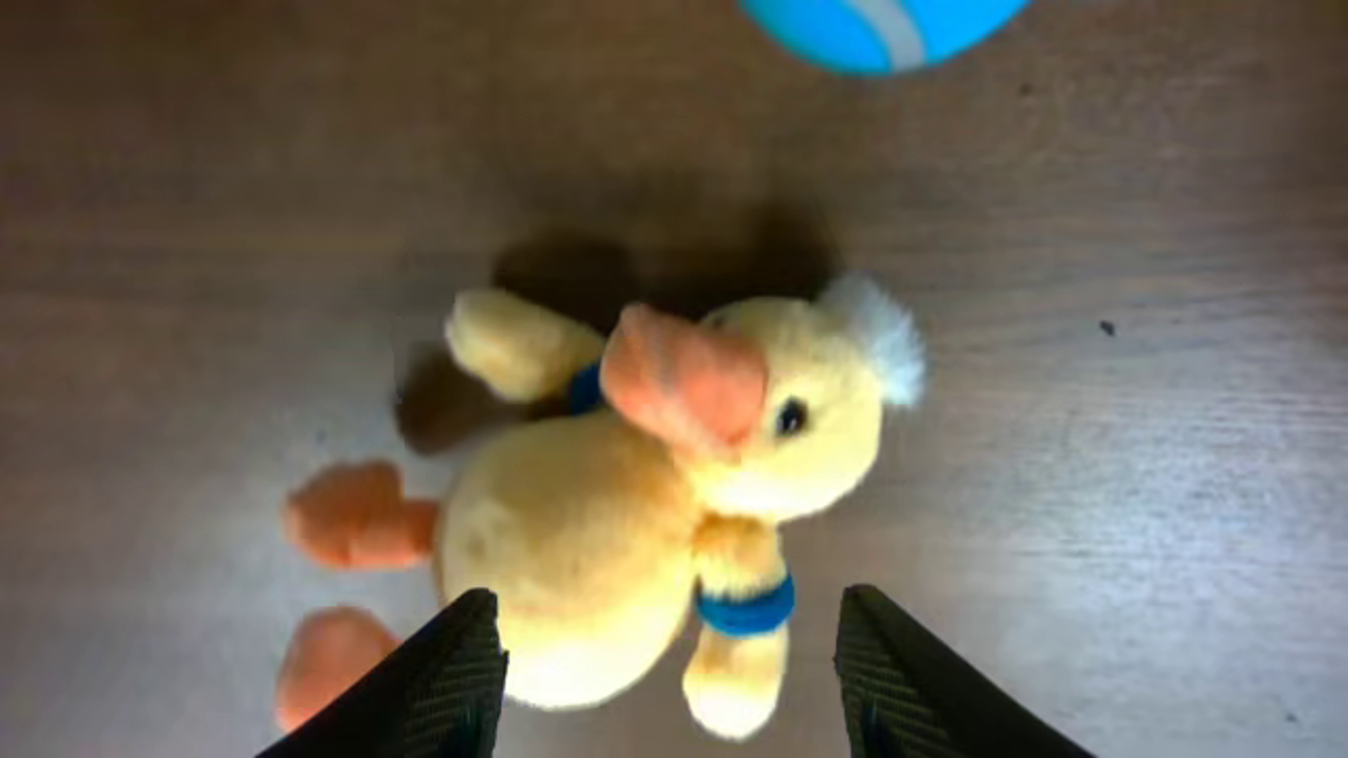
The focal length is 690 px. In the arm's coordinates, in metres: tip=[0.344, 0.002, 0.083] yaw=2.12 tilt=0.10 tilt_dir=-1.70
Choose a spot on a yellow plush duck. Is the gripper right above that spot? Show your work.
Yellow plush duck: at (616, 508)
Spot straight below the gripper: (692, 457)
Offset right in the image ~ -0.015 m
Offset up in the image ~ -0.009 m
Image right, in the arm's axes = (cos(yaw), sin(yaw)) = (cos(2.12), sin(2.12)) = (-0.522, 0.853)
Image up, in the arm's axes = (-sin(yaw), cos(yaw)) = (-0.853, -0.522)
Move = offset right * image right + offset up * image up = -0.015 * (-0.522, 0.853) + (-0.009) * (-0.853, -0.522) = (0.016, -0.008) m
New position = tip + move = (0.344, 0.002) + (0.016, -0.008) = (0.360, -0.006) m
Length of the move = sqrt(0.016**2 + (-0.008)**2) = 0.018 m
Lined up (within 0.02 m)? 0.018 < 0.02, so yes
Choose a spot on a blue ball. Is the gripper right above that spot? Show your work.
Blue ball: at (858, 34)
Spot straight below the gripper: (692, 457)
Offset right in the image ~ 0.024 m
Offset up in the image ~ 0.078 m
Image right, in the arm's axes = (cos(yaw), sin(yaw)) = (cos(2.12), sin(2.12)) = (-0.522, 0.853)
Image up, in the arm's axes = (-sin(yaw), cos(yaw)) = (-0.853, -0.522)
Move = offset right * image right + offset up * image up = 0.024 * (-0.522, 0.853) + 0.078 * (-0.853, -0.522) = (-0.079, -0.020) m
New position = tip + move = (0.344, 0.002) + (-0.079, -0.020) = (0.265, -0.018) m
Length of the move = sqrt((-0.079)**2 + (-0.020)**2) = 0.081 m
Lined up (within 0.02 m)? 0.081 >= 0.02, so no
